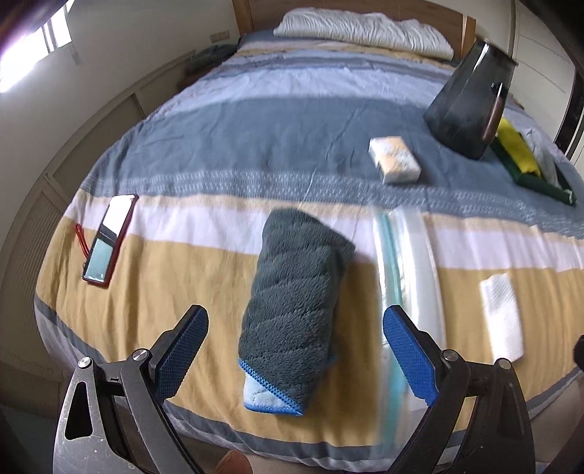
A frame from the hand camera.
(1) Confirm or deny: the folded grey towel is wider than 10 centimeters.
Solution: no
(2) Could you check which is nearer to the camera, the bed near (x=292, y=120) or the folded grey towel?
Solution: the folded grey towel
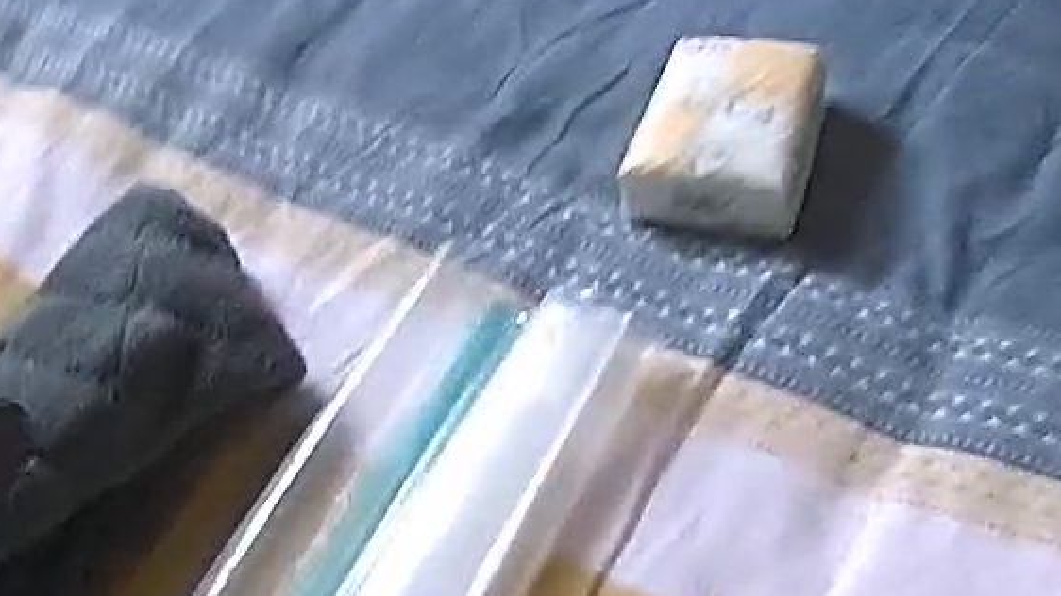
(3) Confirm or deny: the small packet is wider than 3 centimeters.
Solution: yes
